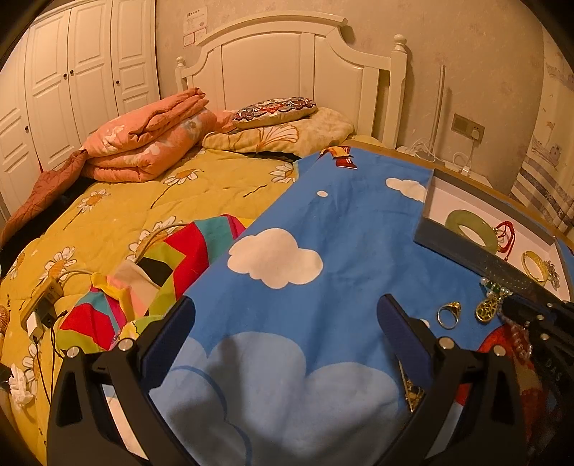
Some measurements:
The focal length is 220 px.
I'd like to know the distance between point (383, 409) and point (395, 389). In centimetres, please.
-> 1.6 cm.
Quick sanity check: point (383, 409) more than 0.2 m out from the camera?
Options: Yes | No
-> No
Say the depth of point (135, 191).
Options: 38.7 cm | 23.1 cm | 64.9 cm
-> 64.9 cm
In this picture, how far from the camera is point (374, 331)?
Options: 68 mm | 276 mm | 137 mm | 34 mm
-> 137 mm
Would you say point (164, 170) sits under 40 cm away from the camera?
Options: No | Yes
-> No
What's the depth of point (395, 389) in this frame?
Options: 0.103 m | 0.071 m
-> 0.103 m
